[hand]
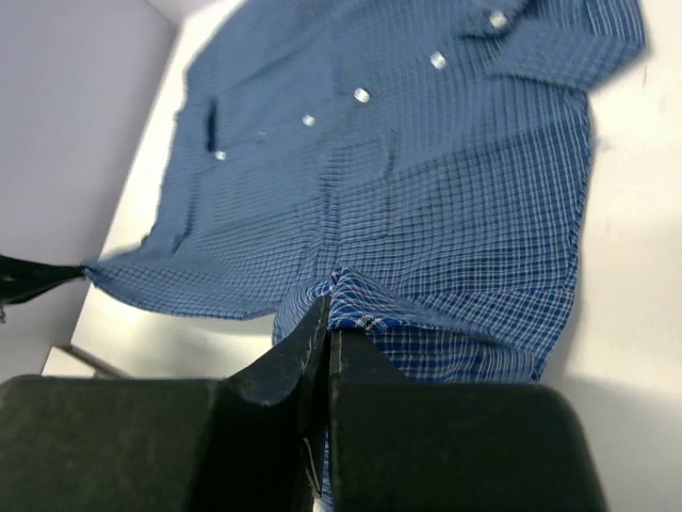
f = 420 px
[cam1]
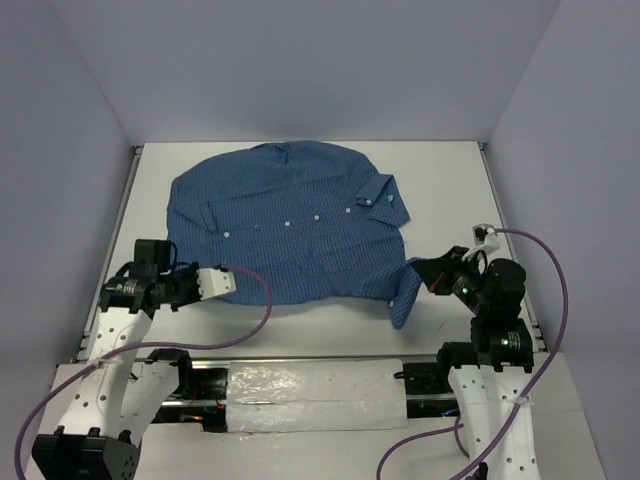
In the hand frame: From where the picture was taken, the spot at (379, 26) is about 49.2 cm away.
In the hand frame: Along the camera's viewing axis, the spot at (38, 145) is 74.6 cm out.
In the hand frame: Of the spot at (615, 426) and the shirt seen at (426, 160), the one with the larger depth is the shirt seen at (426, 160).
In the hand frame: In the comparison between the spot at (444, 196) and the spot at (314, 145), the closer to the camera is the spot at (444, 196).
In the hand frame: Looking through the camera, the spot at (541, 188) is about 33.0 cm away.
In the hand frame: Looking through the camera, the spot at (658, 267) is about 27.4 cm away.
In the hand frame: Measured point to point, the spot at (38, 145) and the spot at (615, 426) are 92.8 cm apart.
